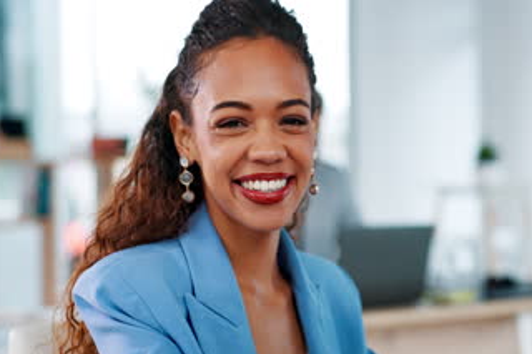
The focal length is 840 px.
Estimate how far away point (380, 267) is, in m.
1.86
